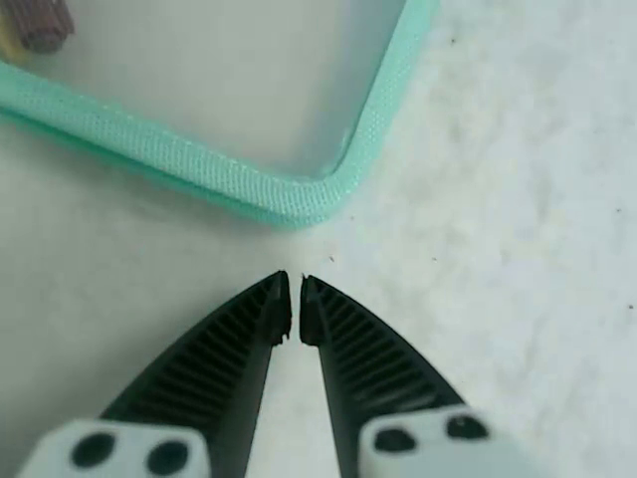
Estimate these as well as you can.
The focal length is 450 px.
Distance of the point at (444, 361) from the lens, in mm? 180
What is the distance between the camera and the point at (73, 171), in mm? 161
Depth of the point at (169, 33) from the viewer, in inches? 6.6
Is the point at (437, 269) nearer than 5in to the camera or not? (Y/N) N.
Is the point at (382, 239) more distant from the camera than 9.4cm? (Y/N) Y.
